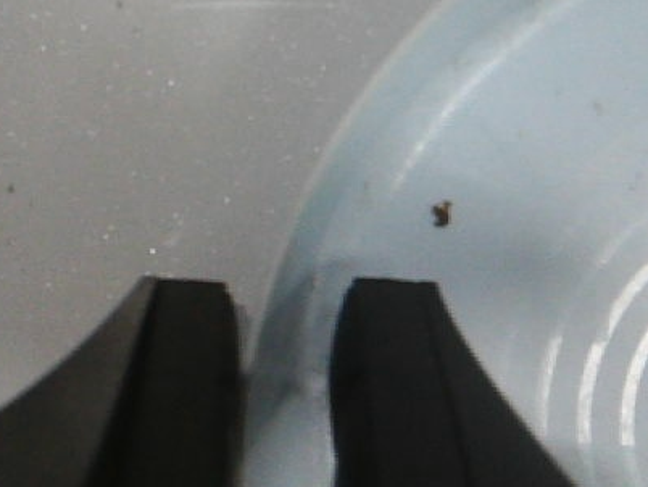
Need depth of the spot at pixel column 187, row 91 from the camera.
The spot at pixel column 187, row 91 sits about 11.9 centimetres away.
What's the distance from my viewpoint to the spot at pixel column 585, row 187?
Approximately 12.1 centimetres.
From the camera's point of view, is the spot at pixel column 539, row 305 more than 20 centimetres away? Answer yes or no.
no
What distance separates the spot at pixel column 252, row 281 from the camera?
Estimated at 12.5 centimetres.
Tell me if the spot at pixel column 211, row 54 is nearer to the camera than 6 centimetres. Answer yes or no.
no
